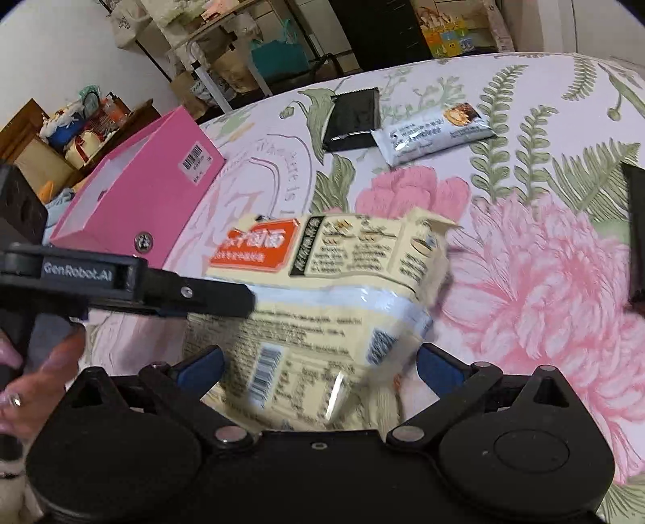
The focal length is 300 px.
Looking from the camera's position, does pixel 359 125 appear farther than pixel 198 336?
Yes

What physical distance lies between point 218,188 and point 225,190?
21mm

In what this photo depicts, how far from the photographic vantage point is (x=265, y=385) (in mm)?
132

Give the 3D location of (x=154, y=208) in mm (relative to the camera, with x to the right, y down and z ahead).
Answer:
(-191, -83, 306)

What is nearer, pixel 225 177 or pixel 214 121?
pixel 225 177

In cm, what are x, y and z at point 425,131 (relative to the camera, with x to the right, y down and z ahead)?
(8.6, -12.1, 21.4)

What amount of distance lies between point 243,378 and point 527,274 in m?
0.165

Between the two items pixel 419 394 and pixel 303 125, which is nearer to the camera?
pixel 419 394

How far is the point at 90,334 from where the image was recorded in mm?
323

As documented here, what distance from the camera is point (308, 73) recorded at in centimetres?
125.5

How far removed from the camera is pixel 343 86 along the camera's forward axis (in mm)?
378

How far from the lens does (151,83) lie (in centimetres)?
139.6

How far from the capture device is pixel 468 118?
0.202m

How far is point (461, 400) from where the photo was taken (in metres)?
0.068

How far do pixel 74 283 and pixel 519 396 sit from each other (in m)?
0.168

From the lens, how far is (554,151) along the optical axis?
0.556ft

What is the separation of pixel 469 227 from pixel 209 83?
1.107 meters
